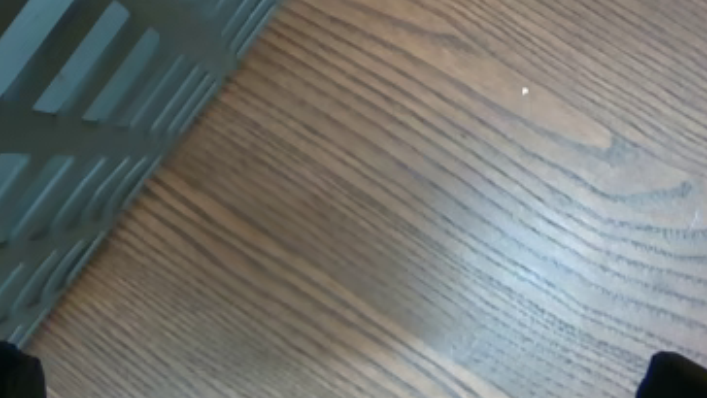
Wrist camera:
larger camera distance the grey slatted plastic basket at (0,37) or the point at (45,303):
point at (45,303)
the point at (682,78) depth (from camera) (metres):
0.281
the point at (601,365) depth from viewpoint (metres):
0.283
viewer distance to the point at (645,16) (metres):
0.282
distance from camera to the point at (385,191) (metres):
0.285
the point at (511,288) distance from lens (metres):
0.283
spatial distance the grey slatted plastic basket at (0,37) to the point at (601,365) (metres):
0.264
